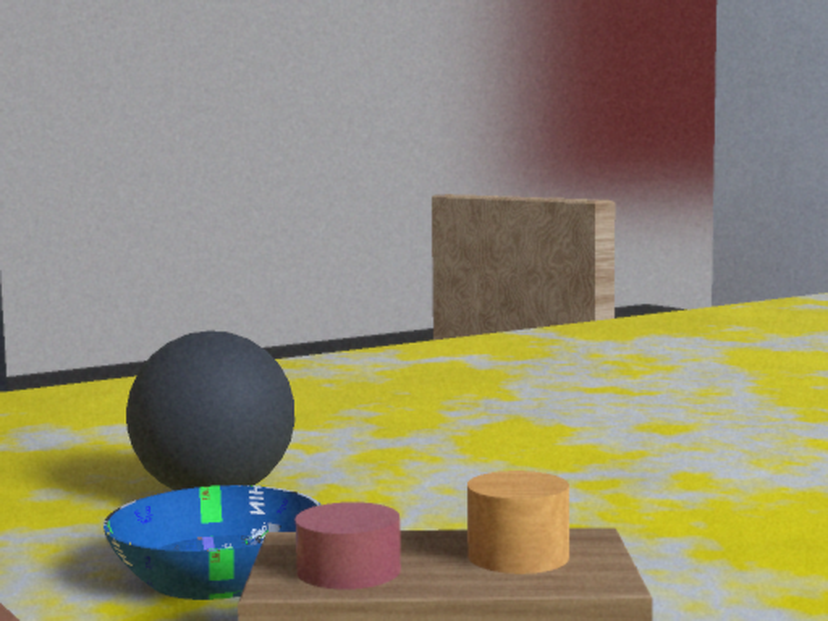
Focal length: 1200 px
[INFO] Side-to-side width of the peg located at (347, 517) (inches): 0.9 inches
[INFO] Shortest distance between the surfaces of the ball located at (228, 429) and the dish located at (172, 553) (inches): 0.9 inches
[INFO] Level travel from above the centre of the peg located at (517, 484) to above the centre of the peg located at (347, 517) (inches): 1.5 inches
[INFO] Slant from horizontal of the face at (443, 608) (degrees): 88 degrees
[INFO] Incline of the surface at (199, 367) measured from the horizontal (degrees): 46 degrees
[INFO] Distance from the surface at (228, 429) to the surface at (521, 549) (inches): 6.1 inches
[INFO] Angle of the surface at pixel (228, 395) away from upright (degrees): 25 degrees
